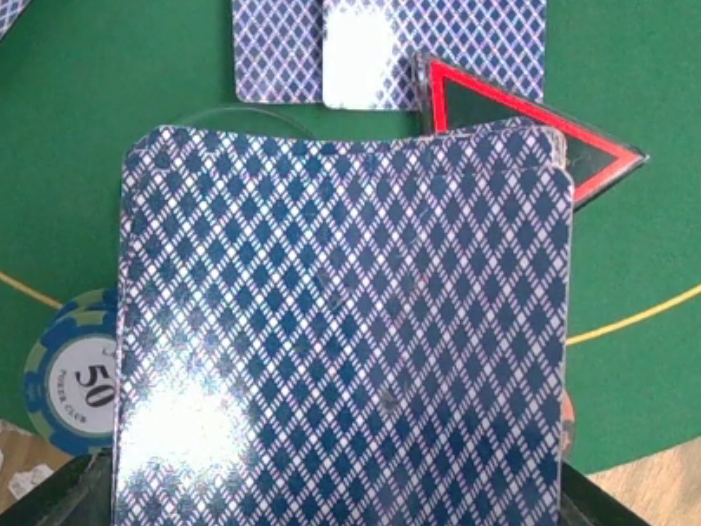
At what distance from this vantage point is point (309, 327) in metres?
0.080

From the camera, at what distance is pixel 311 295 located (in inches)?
3.15

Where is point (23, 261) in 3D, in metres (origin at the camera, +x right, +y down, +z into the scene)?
(-0.093, 0.000, 0.188)

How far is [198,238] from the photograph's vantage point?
0.078 meters

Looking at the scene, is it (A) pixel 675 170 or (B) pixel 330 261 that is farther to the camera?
(A) pixel 675 170

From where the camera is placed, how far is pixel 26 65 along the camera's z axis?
188mm

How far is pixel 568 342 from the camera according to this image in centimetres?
19.3

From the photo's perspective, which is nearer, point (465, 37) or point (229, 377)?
point (229, 377)

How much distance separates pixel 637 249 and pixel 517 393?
133 millimetres

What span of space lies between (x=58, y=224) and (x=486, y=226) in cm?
14.7

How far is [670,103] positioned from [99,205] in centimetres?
16.3

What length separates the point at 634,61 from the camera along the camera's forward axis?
194mm

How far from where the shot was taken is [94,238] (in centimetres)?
18.9

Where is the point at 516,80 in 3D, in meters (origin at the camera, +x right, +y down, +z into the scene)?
(0.046, -0.050, 0.190)

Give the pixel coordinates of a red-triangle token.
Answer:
(594, 162)

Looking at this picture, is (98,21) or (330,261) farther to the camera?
(98,21)

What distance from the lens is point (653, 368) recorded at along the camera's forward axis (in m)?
0.194

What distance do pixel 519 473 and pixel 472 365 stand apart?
13 millimetres
